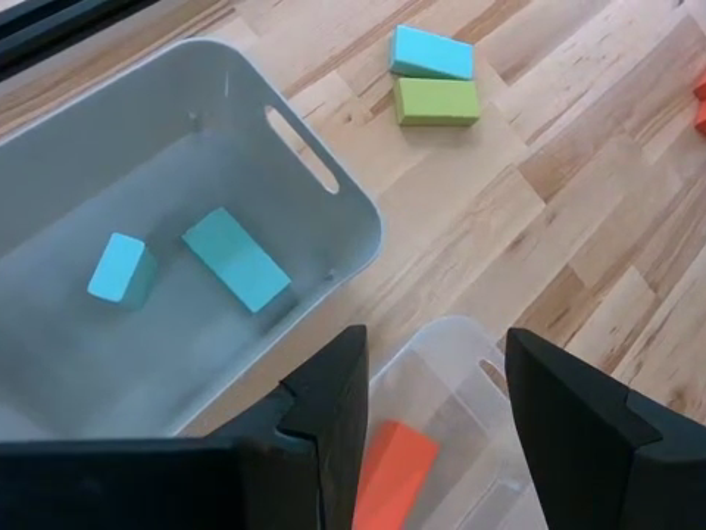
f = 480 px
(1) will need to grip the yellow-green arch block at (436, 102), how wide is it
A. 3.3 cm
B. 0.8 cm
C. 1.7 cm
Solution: A.
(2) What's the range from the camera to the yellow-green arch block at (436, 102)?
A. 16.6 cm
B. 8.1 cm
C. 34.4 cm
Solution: C.
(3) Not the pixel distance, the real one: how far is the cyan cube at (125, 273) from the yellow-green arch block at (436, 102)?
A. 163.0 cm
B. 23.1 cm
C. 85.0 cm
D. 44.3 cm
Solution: B.
